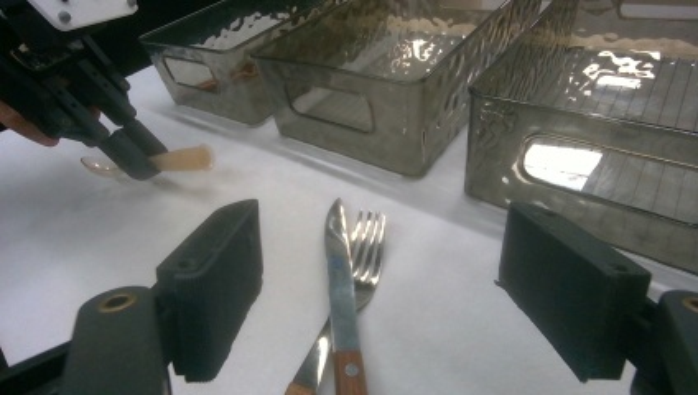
[request] How far would I have to move to get from the knife at [339, 288] to the surface at [144, 257] in a straight line? A rough figure will do. Don't use digits.
[reply] fifteen centimetres
[request] Determine whether the surface at [524, 94] is positioned farther from the camera than the knife at [339, 288]. Write 1 for yes and 0 for no.
[reply] 1
[request] Given the surface at [550, 55] and the surface at [486, 300], return the one farther from the camera.
[reply] the surface at [550, 55]
[request] Distance of the surface at [374, 176] from the lens? A rough figure will do. Don't use digits.
[reply] twenty-seven centimetres
[request] Next: the surface at [144, 257] or the surface at [219, 254], which is closer to the camera?
[reply] the surface at [219, 254]
[request] How far would I have to move to get from the surface at [486, 300] to the surface at [374, 176] in a straight line? A rough figure will do. Don't use digits.
[reply] twelve centimetres
[request] Give me the depth of the surface at [37, 109]. A rough figure will do. Don't use digits.
[reply] twenty-three centimetres
[request] Kindly provide the distance between the surface at [37, 109] and the surface at [219, 254]. A rough figure will do. Don't use digits.
[reply] twenty-five centimetres
